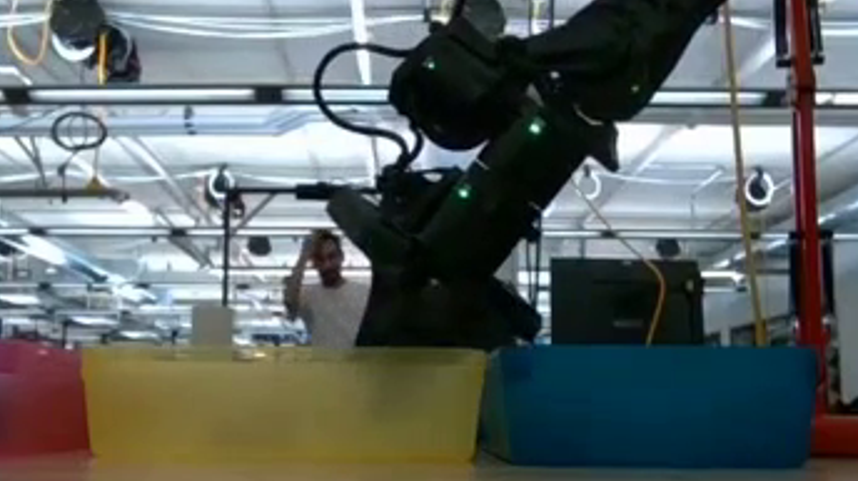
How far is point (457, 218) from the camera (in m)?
0.518
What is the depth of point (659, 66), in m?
0.500
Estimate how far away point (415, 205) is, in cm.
54.7
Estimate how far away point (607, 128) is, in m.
0.497
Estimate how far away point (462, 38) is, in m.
0.543
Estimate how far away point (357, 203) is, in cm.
48.3
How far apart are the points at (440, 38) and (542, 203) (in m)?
0.129
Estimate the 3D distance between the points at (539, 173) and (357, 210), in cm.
11.7
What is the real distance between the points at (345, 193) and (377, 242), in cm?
4.2
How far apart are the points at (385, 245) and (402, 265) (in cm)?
2.1
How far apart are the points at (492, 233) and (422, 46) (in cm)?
13.4
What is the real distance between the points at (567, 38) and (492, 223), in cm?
11.7
